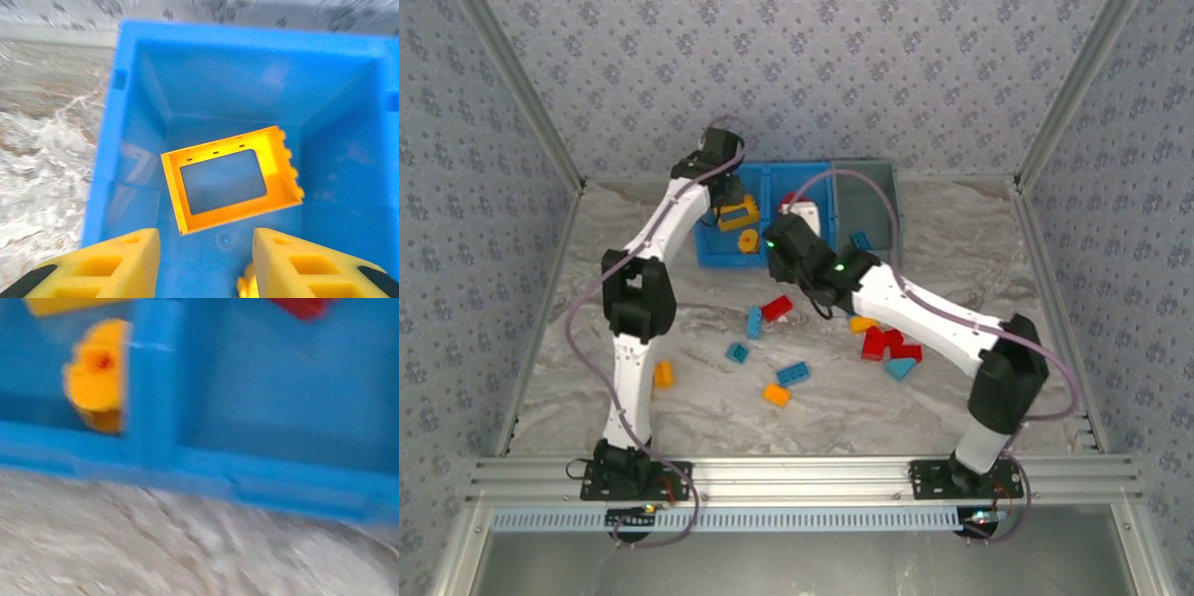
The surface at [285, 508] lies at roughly 29.9cm from the camera.
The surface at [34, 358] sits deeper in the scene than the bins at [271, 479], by 10.0cm.
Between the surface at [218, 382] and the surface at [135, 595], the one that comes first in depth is the surface at [135, 595].
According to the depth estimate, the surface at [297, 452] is 34.0cm from the camera.
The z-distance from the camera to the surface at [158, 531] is 32.8cm.
